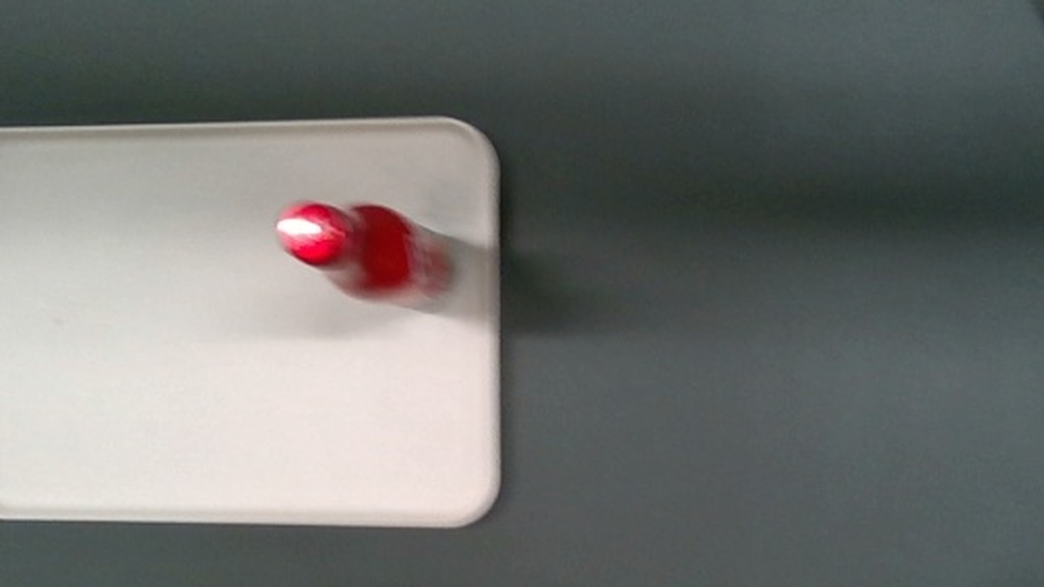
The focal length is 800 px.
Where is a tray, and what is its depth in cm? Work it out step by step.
Location: (154, 377)
Edges: (219, 125), (219, 521)
Size in the image = 521 − 125 = 396 px
Physical size ≈ 26.9 cm
Distance = focal length × physical size ÷ size in the image = 800 × 26.9 ÷ 396 = 54.3 cm
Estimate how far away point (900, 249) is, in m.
0.513
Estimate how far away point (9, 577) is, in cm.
56.2
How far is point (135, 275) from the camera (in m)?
0.541
